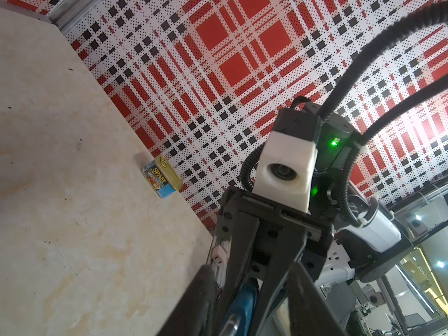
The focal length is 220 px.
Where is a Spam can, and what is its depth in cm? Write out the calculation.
Location: (159, 173)
Endpoints: (151, 161), (173, 192)
Apparent span = √((173 - 151)² + (192 - 161)²) = 38 px
True span ≈ 9.3 cm
Depth = focal length · true span / apparent span = 220 · 9.3 / 38 = 53.8 cm
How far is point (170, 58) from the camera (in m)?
0.647
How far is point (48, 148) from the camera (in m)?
0.379
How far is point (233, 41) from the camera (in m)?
0.634
